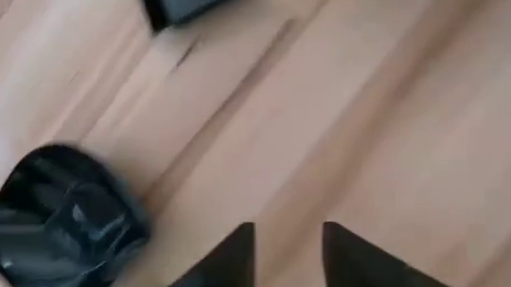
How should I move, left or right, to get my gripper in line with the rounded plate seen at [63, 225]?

left

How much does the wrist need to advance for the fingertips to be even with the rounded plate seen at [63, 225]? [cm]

7.5 centimetres

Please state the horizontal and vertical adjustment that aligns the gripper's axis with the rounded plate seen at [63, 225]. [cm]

left: 11.6 centimetres; down: 3.3 centimetres

